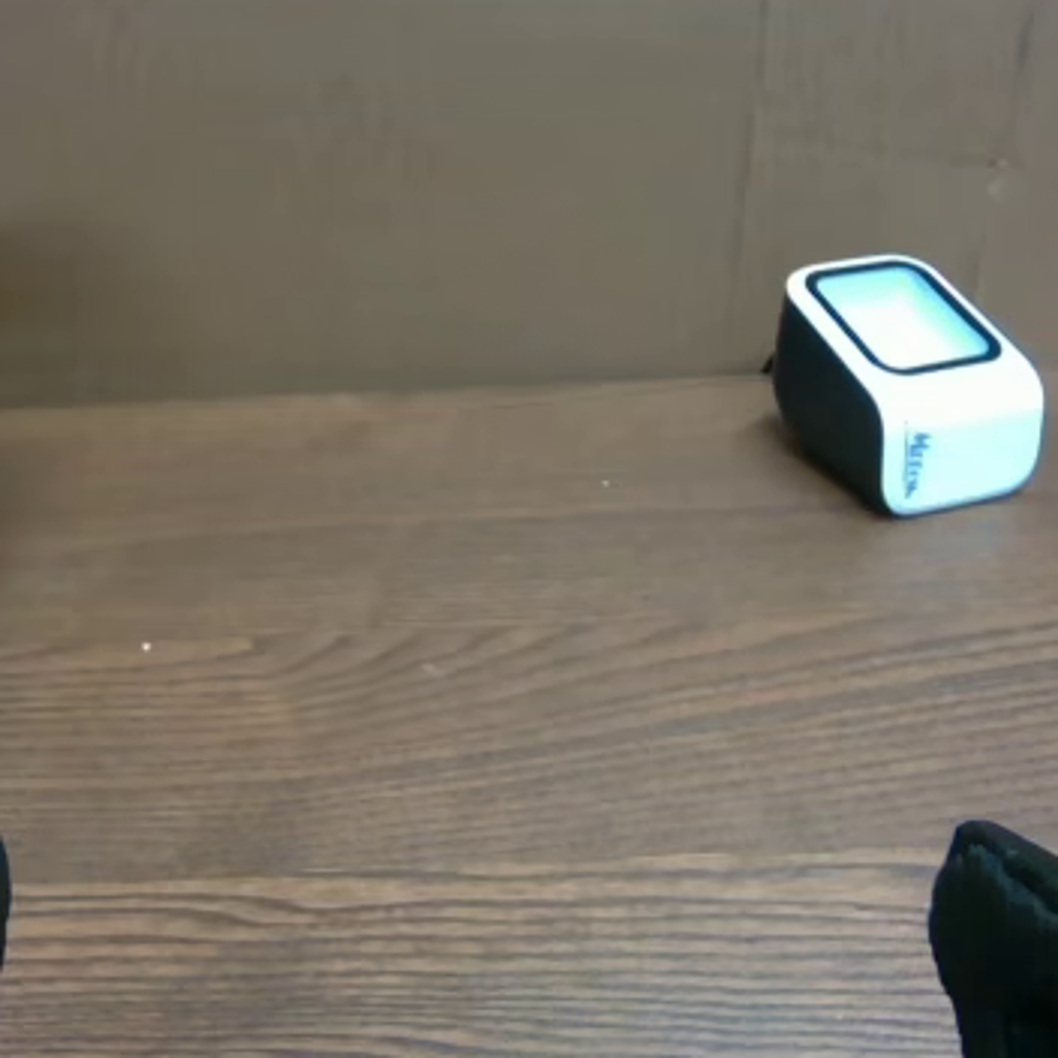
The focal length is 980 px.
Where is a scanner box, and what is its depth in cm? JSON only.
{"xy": [909, 383], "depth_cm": 44.4}
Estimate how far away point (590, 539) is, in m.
0.460
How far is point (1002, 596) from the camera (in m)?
0.405
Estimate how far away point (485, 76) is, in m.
0.542
